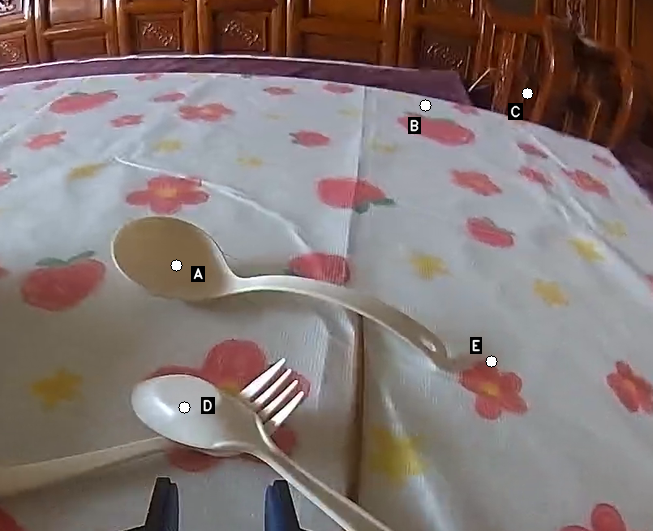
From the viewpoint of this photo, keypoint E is 23.5 centimetres away.
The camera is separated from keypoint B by 54.8 centimetres.
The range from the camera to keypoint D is 17.1 centimetres.
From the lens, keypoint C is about 72.7 centimetres away.
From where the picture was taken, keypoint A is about 24.1 centimetres away.
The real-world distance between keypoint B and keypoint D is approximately 47.5 centimetres.
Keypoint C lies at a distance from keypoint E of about 64.0 centimetres.
